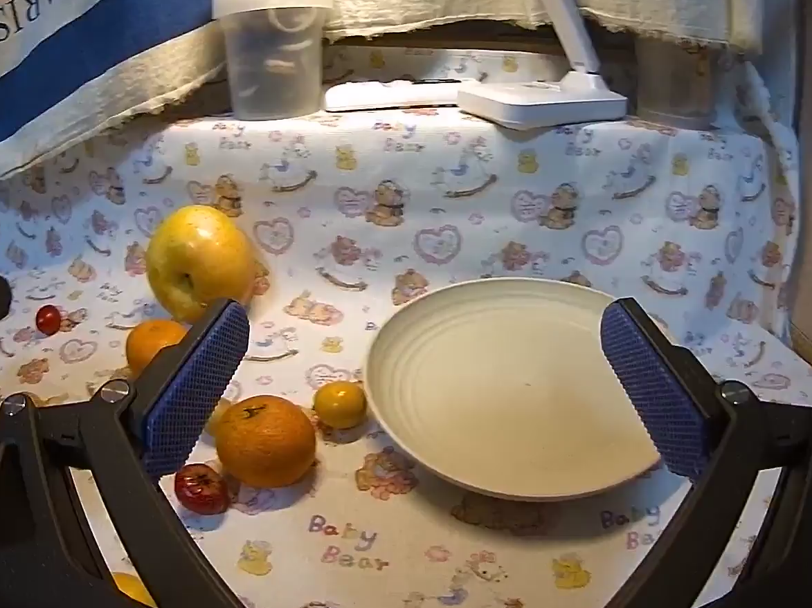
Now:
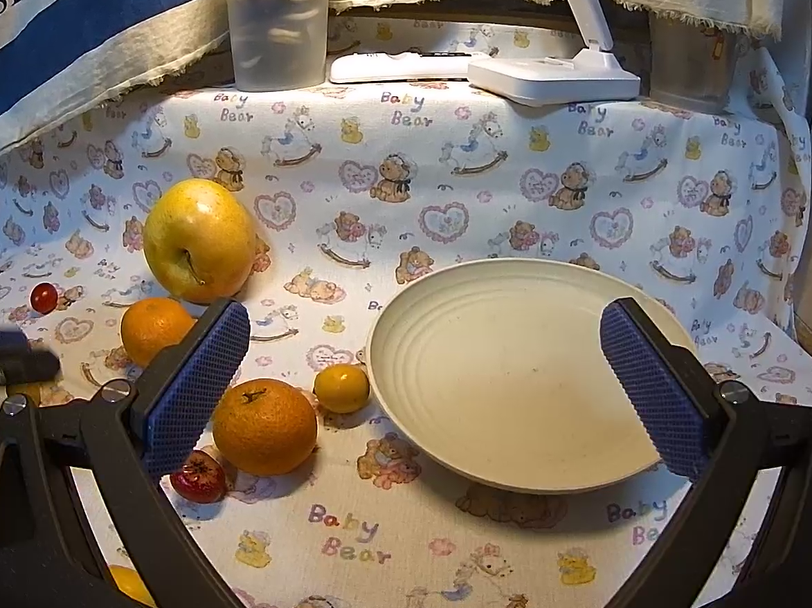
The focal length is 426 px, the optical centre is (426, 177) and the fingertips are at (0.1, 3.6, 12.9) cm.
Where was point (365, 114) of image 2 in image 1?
[359, 141]
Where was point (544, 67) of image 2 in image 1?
[531, 91]
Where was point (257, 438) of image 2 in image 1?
[258, 450]
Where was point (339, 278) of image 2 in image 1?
[337, 300]
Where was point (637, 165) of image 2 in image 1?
[625, 183]
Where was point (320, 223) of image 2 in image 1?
[318, 248]
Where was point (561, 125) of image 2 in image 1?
[548, 147]
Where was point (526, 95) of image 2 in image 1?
[514, 119]
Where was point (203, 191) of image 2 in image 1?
[204, 217]
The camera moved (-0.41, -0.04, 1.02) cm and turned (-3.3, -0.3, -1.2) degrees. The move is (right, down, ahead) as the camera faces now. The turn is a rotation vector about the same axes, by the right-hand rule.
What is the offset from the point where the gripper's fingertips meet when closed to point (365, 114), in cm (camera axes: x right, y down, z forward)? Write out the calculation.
In image 1: (359, 141)
Lens distortion: small
With the camera's turn undone = (359, 141) rotated by (3.3, 0.3, 1.2) degrees = (362, 115)
Disparity in x = 362 - 365 = -3 px, too small to triangulate
Depth by eye ~ 29.2 cm
Right of the camera = (x - centre x) * depth / focal length = (365 - 426) * 29.2 / 426 = -4.2 cm
Down from the camera = (y - centre y) * depth / focal length = (114 - 177) * 29.2 / 426 = -4.3 cm
From the fingertips = (right, down, depth) - fingertips = (-4.2, -4.3, 29.2) - (0.1, 3.6, 12.9) = (-4.3, -7.9, 16.3) cm
If I closed now, would that point be between the fingertips? no
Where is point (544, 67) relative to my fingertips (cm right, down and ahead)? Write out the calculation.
In image 1: (531, 91)
Lens distortion: small
With the camera's turn undone = (531, 91) rotated by (3.3, 0.3, 1.2) degrees = (537, 67)
Disparity in x = 537 - 544 = -7 px, too small to triangulate
Depth by eye ~ 29.9 cm
Right of the camera ~ 8.8 cm
Down from the camera ~ -8.2 cm
From the fingertips = (right, down, depth) - fingertips = (8.8, -8.2, 29.9) - (0.1, 3.6, 12.9) = (8.7, -11.8, 17.0) cm
If I closed now, would that point be between the fingertips? no
